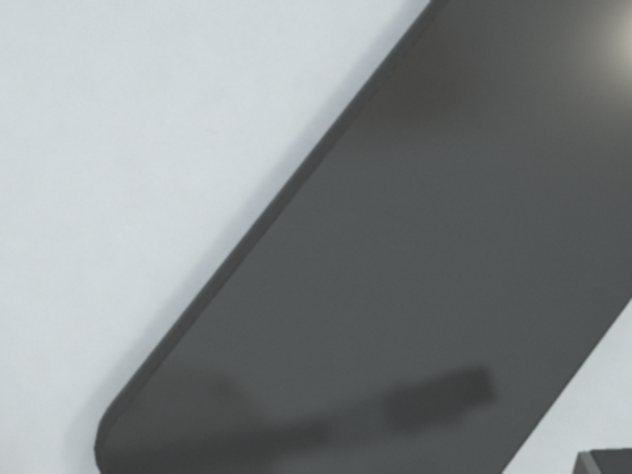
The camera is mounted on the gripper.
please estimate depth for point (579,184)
Roughly 5.8 in.
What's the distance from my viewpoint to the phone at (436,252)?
Roughly 5.5 in.
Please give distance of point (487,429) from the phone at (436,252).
Roughly 1.6 in.
